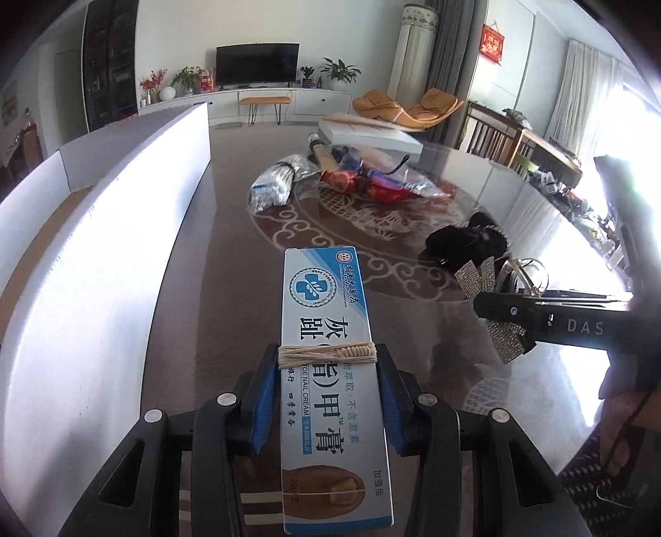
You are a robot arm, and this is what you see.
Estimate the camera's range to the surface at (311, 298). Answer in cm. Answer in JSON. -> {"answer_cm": 12.5}
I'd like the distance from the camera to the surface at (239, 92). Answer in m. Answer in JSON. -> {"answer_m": 2.066}
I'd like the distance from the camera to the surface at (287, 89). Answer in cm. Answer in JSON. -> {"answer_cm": 217.0}
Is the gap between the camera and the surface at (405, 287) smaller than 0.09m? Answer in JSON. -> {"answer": false}
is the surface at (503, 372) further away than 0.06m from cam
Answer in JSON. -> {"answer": true}
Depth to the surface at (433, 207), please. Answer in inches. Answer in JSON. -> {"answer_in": 12.6}
